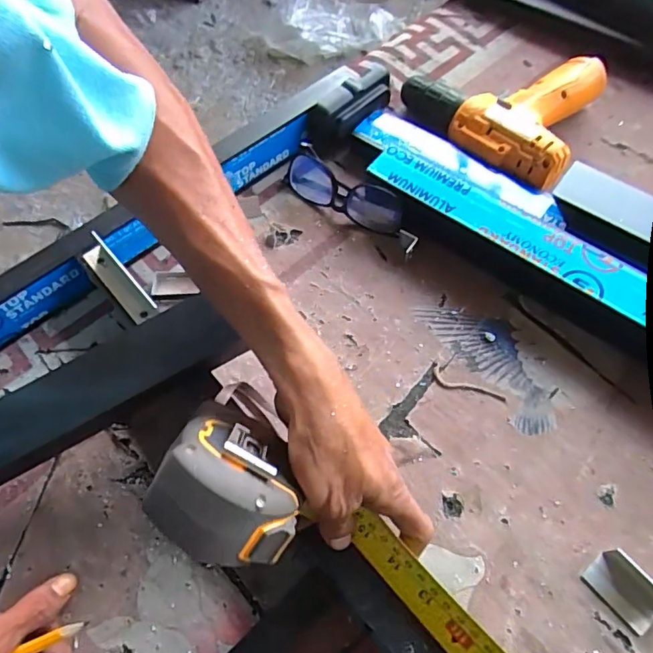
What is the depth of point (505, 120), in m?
0.505
